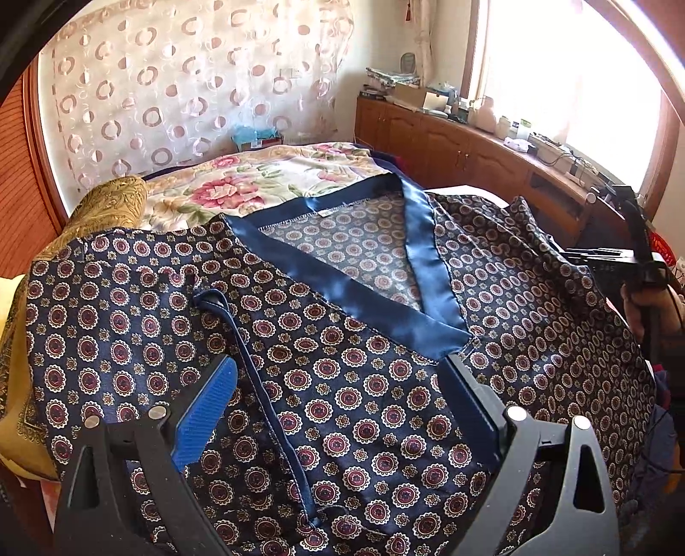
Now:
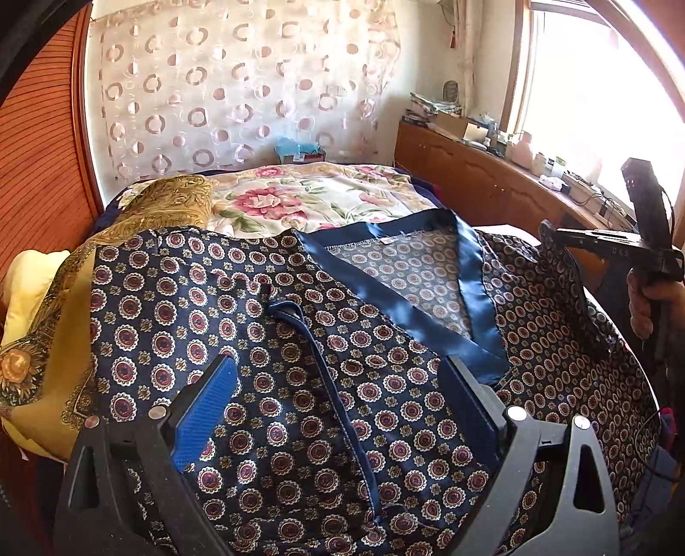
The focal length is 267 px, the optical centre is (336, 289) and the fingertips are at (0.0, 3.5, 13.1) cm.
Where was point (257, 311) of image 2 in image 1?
[182, 304]
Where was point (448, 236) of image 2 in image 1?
[396, 201]
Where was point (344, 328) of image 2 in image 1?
[271, 311]
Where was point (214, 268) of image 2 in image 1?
[140, 266]
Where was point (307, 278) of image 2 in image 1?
[234, 263]
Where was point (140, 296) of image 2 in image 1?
[66, 304]
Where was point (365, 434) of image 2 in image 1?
[295, 428]
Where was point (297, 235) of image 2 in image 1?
[225, 220]
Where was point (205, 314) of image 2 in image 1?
[126, 313]
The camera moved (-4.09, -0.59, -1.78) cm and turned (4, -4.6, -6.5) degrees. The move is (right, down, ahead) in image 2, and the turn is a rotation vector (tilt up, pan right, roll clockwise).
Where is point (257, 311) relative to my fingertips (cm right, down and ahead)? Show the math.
Same point in image 1: (182, 304)
Lens distortion: too large to triangulate
Estimated depth ≈ 20.2 cm
Right of the camera ≈ -6.1 cm
Down from the camera ≈ 1.8 cm
From the fingertips = (right, down, depth) − fingertips = (-6.1, 1.8, 20.2) − (0.0, 3.5, 13.1) = (-6.1, -1.7, 7.1) cm
If I closed now, would that point be between the fingertips? no
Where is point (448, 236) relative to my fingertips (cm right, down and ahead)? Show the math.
Same point in image 1: (396, 201)
Lens distortion: too large to triangulate
Estimated depth ≈ 32.8 cm
Right of the camera ≈ 15.0 cm
Down from the camera ≈ -7.0 cm
From the fingertips = (right, down, depth) − fingertips = (15.0, -7.0, 32.8) − (0.0, 3.5, 13.1) = (15.0, -10.5, 19.7) cm
If I closed now, would that point be between the fingertips? no
